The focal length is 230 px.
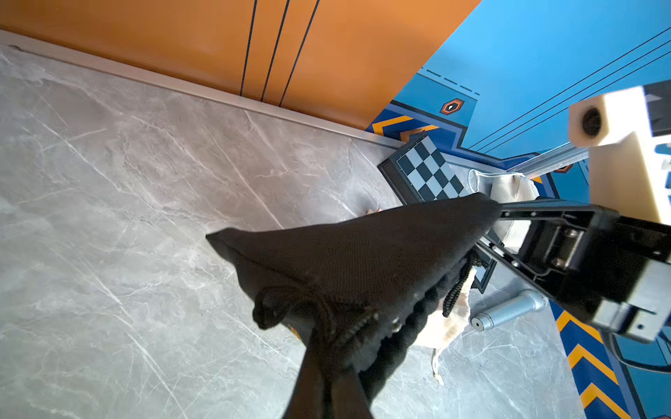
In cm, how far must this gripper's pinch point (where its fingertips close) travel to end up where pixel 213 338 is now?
26.0

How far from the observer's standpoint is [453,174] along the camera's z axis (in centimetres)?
55.0

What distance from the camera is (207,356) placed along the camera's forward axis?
281 millimetres

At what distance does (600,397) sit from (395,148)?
78.1cm

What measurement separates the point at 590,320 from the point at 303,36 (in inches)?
16.06

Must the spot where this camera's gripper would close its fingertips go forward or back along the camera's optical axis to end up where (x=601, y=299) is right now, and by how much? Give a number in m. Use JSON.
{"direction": "forward", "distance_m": 0.044}

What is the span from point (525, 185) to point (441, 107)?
32.0cm

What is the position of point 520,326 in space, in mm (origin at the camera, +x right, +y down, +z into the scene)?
(447, 264, 546)

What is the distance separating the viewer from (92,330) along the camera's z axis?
0.806 feet

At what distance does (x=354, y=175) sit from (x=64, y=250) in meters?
0.411

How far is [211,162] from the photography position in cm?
35.3

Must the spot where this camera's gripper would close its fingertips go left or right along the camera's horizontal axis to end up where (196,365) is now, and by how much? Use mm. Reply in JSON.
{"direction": "left", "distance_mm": 154}

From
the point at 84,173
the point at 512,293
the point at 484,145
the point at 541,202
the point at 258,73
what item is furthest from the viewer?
the point at 484,145

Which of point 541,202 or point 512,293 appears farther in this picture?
point 512,293

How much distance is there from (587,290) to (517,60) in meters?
0.419

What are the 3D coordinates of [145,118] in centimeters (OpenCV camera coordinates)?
(-25.8, -11.6, 33.2)

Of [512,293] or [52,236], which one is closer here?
[52,236]

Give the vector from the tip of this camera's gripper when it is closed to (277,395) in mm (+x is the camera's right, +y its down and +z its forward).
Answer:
(-65, 175, 203)

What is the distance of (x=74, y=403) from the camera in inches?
8.88

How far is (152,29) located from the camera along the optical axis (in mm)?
321

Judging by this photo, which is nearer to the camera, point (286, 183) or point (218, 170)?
point (218, 170)

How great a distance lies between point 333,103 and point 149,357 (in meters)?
0.456

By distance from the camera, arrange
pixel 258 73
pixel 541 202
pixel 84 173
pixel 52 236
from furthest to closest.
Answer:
pixel 258 73 → pixel 84 173 → pixel 52 236 → pixel 541 202

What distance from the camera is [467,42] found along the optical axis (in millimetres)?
370

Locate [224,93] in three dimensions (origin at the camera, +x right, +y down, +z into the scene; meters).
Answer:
(-0.180, -0.183, 0.409)

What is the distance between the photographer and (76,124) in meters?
0.294

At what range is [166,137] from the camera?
33.6cm
